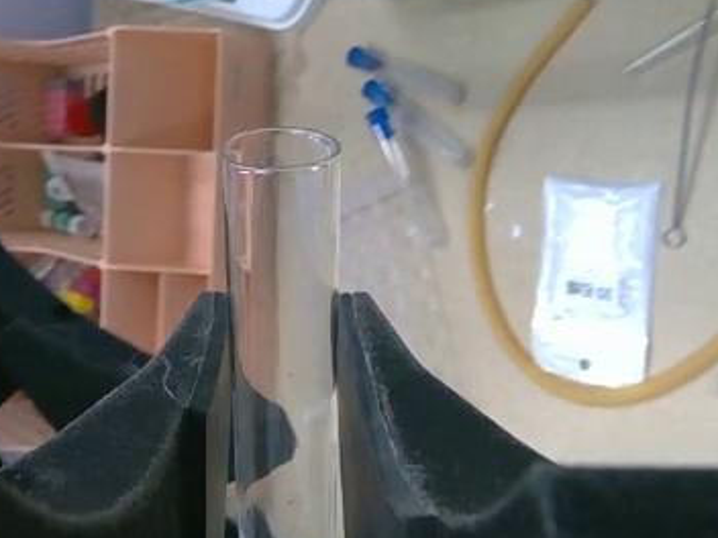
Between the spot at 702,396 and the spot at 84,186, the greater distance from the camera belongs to the spot at 84,186.
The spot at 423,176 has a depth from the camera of 50.5 cm.
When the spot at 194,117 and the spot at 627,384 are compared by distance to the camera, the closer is the spot at 627,384.
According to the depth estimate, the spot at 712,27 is 38.1 cm from the camera.
